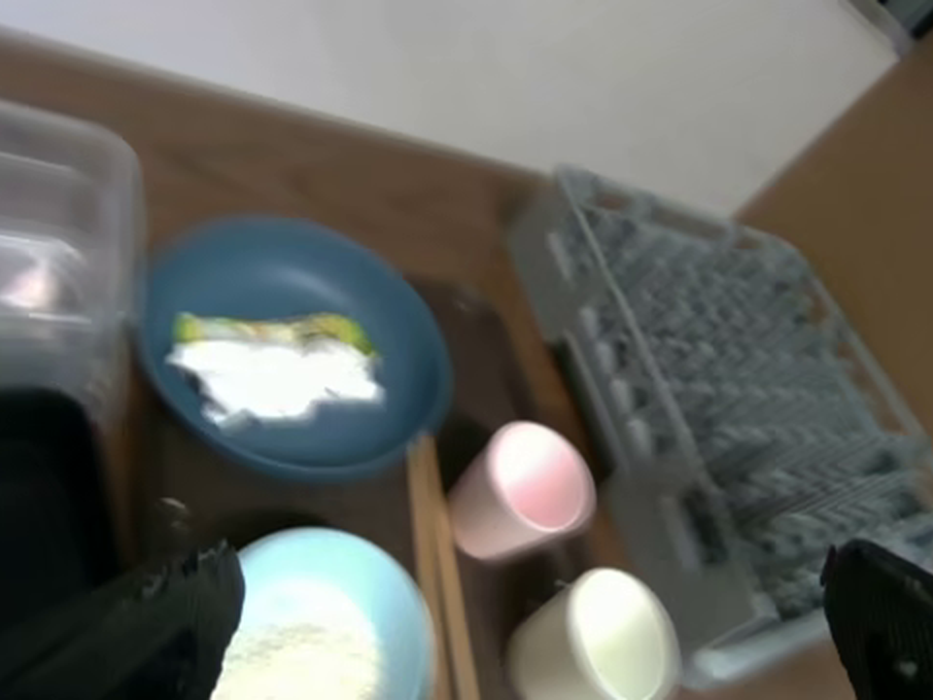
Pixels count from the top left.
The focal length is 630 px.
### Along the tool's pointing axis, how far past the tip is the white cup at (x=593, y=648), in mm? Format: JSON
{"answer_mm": 185}

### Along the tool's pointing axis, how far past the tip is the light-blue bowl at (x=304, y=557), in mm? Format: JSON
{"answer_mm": 188}

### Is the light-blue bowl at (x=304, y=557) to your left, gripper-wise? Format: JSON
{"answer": true}

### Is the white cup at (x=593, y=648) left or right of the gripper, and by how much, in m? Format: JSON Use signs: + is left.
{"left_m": -0.037}

